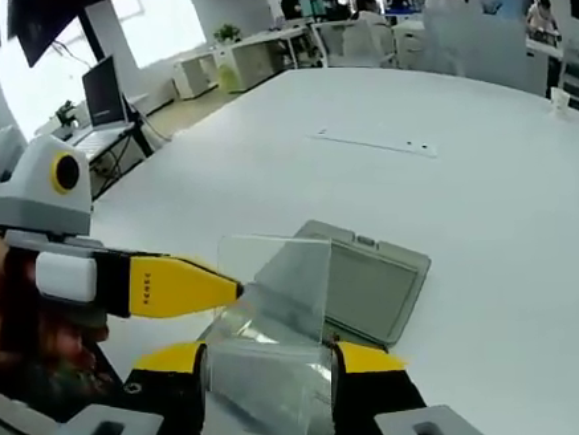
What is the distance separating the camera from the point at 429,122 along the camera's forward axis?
0.566 m

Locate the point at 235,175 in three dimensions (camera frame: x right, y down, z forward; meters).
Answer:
(-0.109, -0.085, 0.557)

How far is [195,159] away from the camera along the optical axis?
0.666m

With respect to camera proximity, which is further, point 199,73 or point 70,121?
point 199,73

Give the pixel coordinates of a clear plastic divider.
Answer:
(274, 320)

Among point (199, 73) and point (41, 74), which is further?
point (199, 73)

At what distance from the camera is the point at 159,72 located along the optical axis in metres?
3.841

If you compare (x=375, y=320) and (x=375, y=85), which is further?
(x=375, y=85)

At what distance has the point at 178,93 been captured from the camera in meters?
4.258

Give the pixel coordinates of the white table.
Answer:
(502, 203)

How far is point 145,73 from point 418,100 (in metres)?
4.482

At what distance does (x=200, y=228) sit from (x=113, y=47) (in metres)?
4.493

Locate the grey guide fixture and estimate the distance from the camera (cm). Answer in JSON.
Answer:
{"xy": [370, 285], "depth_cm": 28.9}

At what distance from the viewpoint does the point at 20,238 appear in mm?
96

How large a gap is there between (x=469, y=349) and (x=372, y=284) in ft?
0.439

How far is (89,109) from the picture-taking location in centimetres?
80.9

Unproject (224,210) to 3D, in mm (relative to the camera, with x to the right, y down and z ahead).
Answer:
(-112, -13, 475)

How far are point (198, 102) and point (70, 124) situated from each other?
220.0cm

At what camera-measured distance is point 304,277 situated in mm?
129

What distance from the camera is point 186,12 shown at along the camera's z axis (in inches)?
146.13
